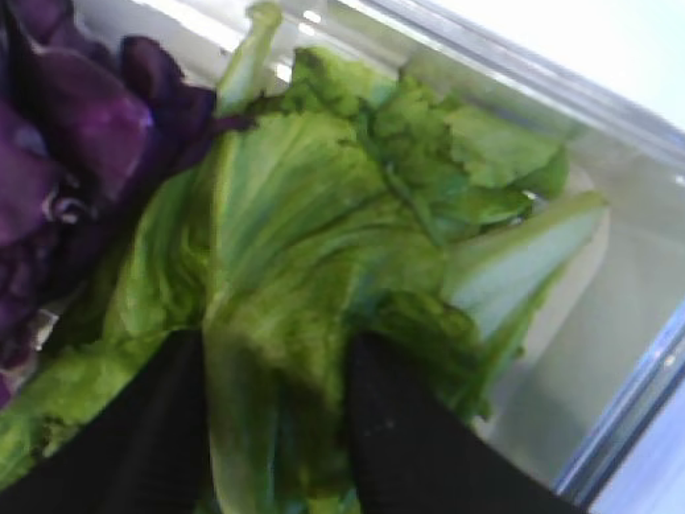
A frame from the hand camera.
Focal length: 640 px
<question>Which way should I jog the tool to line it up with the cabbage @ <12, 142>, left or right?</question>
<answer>Pretty sure it's left.</answer>
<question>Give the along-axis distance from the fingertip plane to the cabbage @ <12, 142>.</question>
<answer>Looks like 0.006m.</answer>
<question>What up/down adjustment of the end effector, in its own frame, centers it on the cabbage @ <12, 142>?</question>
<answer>It's 0.044m up in the gripper's frame.</answer>
